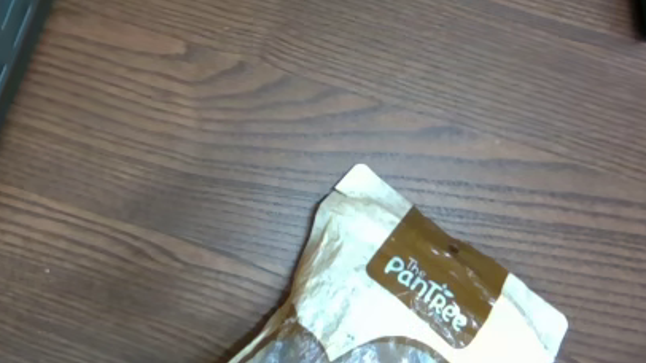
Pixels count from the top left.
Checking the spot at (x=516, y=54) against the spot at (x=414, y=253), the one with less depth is the spot at (x=414, y=253).
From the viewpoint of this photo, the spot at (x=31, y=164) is 30.5 centimetres away.
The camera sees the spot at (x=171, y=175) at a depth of 31.8 centimetres.
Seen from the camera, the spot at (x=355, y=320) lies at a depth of 28.5 centimetres.
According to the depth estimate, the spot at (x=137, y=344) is 29.8 centimetres from the camera.
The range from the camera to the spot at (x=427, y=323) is 29.3 centimetres.
